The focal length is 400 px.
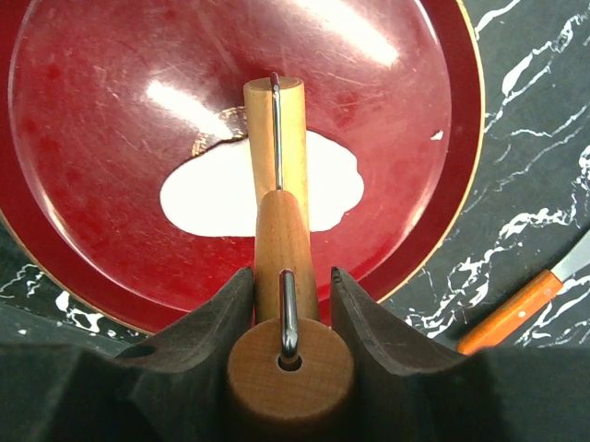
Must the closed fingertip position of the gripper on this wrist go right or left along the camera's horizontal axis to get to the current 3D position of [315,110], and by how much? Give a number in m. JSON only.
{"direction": "right", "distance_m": 0.020}

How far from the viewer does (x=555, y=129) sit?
0.950ft

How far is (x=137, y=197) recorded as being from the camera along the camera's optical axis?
26.9 cm

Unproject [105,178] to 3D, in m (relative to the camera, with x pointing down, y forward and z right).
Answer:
(-0.028, 0.260, -0.123)

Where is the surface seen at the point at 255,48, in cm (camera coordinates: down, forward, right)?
(-10.1, 23.3, -2.3)

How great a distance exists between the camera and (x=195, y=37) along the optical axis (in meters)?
0.23

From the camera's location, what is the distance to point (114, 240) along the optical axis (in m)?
0.28

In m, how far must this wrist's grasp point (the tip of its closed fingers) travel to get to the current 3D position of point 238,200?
0.14

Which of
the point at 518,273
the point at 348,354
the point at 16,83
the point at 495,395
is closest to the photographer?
the point at 495,395

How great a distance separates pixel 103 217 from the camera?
274 millimetres

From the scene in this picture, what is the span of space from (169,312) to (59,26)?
20.6 centimetres

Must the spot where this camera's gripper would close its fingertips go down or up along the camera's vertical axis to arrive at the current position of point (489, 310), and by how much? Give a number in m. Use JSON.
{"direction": "down", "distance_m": 0.067}

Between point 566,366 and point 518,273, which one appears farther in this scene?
point 518,273

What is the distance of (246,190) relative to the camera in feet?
0.90

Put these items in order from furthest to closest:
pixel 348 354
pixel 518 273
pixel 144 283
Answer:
pixel 518 273 → pixel 144 283 → pixel 348 354

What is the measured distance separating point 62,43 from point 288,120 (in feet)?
0.44

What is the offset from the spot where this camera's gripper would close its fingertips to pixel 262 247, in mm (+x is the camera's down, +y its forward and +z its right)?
(-9, 3, -6)

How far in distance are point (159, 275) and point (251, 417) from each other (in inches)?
9.68

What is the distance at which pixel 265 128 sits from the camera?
19.4 cm

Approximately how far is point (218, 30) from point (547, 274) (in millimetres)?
338

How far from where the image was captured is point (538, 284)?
0.36 m

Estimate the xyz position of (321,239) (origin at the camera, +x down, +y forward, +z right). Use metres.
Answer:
(0.015, 0.307, 0.020)

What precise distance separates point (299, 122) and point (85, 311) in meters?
0.24

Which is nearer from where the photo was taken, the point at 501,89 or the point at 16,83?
the point at 16,83

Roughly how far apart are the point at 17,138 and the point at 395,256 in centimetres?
27.1

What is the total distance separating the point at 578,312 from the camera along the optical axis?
1.311ft
